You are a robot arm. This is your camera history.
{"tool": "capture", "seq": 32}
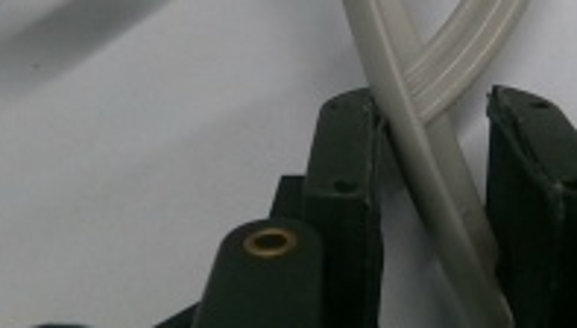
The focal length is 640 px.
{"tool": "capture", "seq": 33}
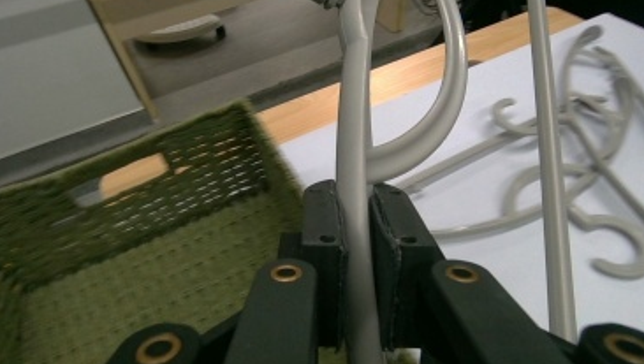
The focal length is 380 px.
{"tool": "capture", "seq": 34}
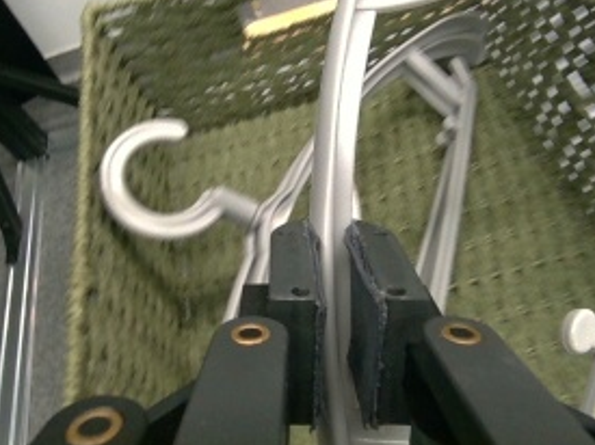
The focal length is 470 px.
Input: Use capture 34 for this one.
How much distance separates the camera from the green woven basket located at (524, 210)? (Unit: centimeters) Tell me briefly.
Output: Maybe 29.1 centimetres.
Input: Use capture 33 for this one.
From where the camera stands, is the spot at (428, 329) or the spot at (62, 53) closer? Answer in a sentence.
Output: It's the spot at (428, 329).
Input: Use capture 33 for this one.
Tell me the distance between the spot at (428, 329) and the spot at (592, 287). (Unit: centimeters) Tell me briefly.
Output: About 33.8 centimetres.
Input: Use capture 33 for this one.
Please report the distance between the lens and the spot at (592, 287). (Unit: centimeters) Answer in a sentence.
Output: I'd say 33.0 centimetres.
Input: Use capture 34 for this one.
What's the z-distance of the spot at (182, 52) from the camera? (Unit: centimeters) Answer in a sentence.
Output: It's roughly 31.9 centimetres from the lens.
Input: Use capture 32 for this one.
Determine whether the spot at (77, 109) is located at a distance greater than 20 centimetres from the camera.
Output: no
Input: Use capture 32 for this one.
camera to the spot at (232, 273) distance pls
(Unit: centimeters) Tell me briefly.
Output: 6.5 centimetres or so.
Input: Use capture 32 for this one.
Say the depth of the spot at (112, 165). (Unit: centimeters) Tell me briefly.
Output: Maybe 11.4 centimetres.
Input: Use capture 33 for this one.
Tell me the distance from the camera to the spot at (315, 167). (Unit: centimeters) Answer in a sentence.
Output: The camera is 43.9 centimetres from the spot at (315, 167).
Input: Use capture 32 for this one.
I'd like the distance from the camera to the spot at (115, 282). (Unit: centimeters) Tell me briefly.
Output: About 11.0 centimetres.
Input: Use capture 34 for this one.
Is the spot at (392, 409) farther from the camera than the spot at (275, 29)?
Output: no
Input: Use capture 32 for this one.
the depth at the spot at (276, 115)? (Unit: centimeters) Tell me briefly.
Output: Looks like 11.5 centimetres.
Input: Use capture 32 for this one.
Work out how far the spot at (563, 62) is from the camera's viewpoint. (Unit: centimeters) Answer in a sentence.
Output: I'd estimate 11.5 centimetres.
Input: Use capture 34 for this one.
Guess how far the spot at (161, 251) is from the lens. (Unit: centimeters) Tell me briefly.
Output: Roughly 29.4 centimetres from the viewpoint.
